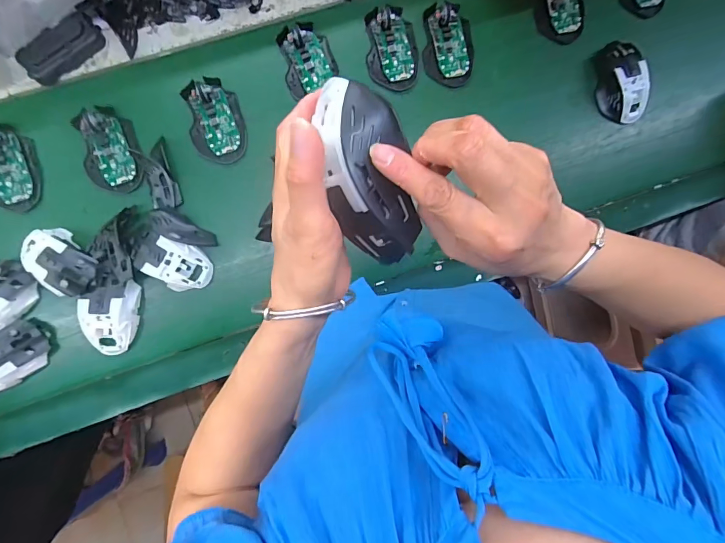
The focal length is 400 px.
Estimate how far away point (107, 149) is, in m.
0.544
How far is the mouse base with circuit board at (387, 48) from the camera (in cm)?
58.2
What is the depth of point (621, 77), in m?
0.585
